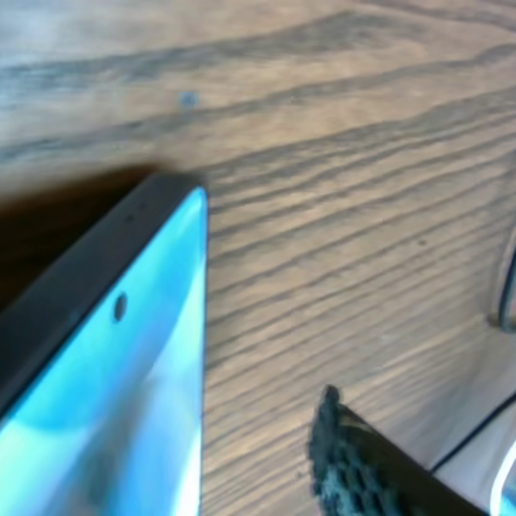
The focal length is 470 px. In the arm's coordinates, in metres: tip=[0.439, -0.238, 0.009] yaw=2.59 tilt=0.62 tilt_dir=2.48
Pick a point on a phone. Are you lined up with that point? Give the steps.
Phone: at (53, 427)
Going straight down, the gripper lands at: (153, 375)
Gap right in the picture ≈ -0.031 m
Gap up in the picture ≈ 0.033 m, after correcting for the viewing angle (in raw pixels, the point is below the landing spot)
Picture right, in the arm's axes = (cos(yaw), sin(yaw)) = (cos(2.59), sin(2.59)) = (-0.852, 0.524)
Picture up, in the arm's axes = (-sin(yaw), cos(yaw)) = (-0.524, -0.852)
Move = gap right · picture right + gap up · picture up = -0.031 · (-0.852, 0.524) + 0.033 · (-0.524, -0.852) = (0.009, -0.044) m
New position = tip + move = (0.439, -0.238) + (0.009, -0.044) = (0.448, -0.282) m
Distance to move = √(0.009² + (-0.044)²) = 0.045 m
Lined up (within 0.02 m)? 0.045 ≥ 0.02, so no
